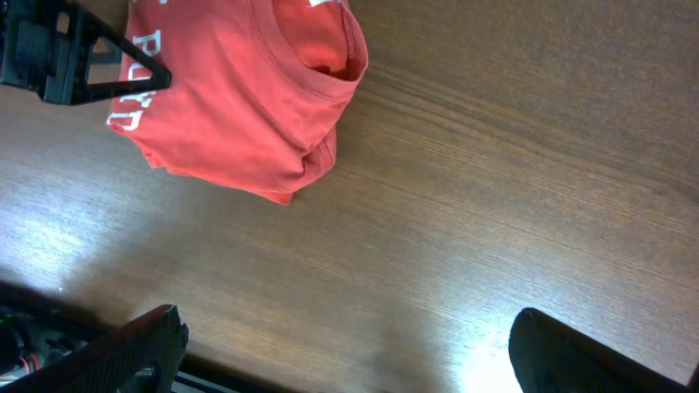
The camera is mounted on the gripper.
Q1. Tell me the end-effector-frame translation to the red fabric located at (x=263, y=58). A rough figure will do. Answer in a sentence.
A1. My fingers reach the red fabric once I move 3 in left, 2 in up and 9 in forward.

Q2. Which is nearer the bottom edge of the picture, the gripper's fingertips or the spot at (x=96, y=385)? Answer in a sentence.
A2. The spot at (x=96, y=385) is nearer the bottom of the picture than the gripper's fingertips.

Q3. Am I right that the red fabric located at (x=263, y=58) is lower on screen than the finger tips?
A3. No.

